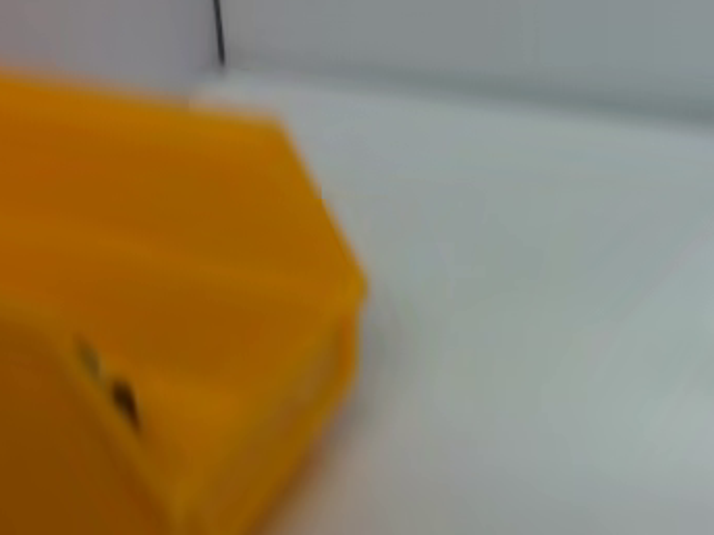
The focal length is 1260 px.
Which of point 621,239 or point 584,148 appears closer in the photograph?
point 621,239

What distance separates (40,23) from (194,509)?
0.34 meters

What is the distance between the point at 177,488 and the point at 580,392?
213mm

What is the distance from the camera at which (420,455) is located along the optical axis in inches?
19.84

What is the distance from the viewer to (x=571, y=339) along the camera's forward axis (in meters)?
0.57

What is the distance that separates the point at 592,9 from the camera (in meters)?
0.73

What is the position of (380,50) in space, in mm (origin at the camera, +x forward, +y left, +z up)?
(786, -15, 134)

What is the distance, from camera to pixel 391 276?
0.63m

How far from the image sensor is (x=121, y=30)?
0.71 m

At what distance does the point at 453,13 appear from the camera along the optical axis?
0.76 m

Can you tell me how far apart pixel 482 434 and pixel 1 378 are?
0.21 metres

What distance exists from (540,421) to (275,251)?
0.14 m

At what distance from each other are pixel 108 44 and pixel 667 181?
1.047ft

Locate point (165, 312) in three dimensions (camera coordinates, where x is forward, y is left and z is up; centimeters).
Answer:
(50.4, 7.5, -1.8)

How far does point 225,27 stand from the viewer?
2.670 feet

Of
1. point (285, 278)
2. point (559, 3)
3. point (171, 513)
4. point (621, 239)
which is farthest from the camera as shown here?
point (559, 3)

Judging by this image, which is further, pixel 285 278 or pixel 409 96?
pixel 409 96

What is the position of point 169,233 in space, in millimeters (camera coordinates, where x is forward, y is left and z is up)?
(489, 71, 13)

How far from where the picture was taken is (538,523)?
0.46 metres

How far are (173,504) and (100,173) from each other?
16.0 cm

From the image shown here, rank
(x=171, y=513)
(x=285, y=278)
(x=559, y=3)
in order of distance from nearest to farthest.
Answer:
1. (x=171, y=513)
2. (x=285, y=278)
3. (x=559, y=3)

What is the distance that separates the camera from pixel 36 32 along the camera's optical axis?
641 mm
